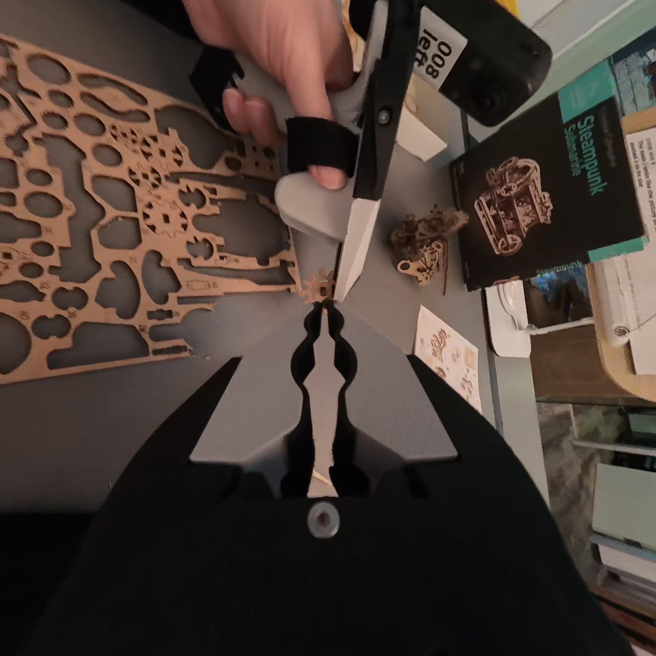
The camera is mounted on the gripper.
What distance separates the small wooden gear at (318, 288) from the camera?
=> 18.3 centimeters.
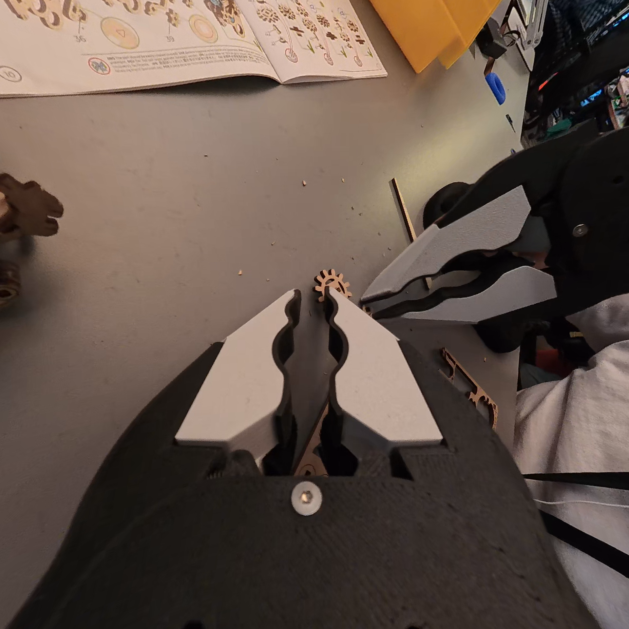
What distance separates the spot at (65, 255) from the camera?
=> 10.2 centimeters.
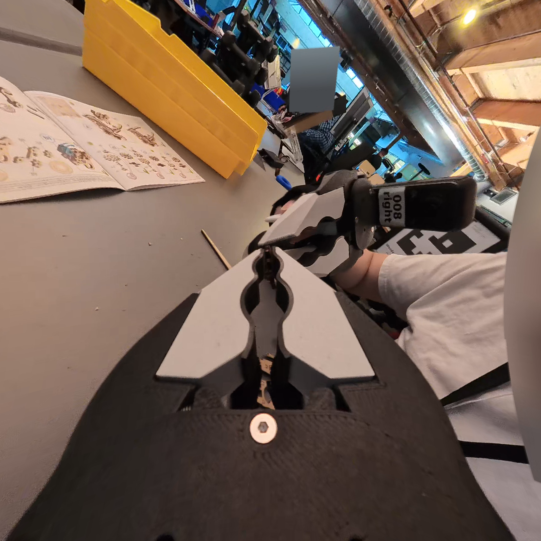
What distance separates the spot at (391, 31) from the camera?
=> 428.5 centimeters.
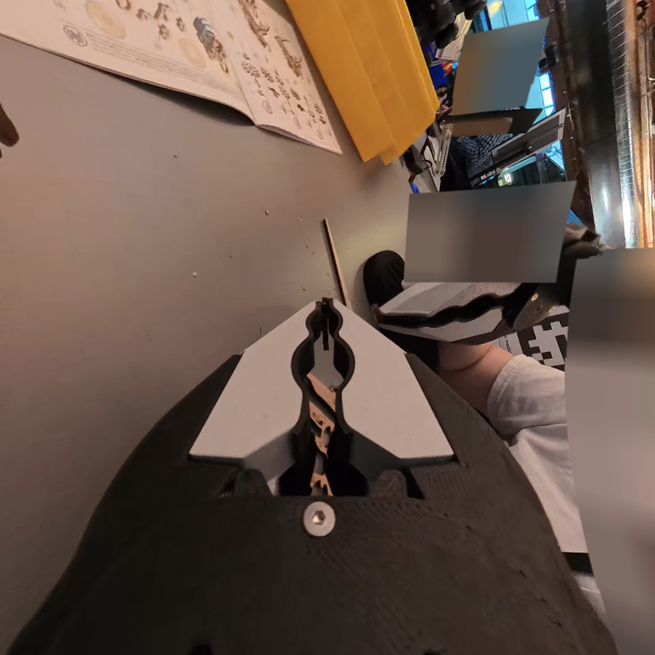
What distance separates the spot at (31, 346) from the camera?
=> 8.7 centimeters.
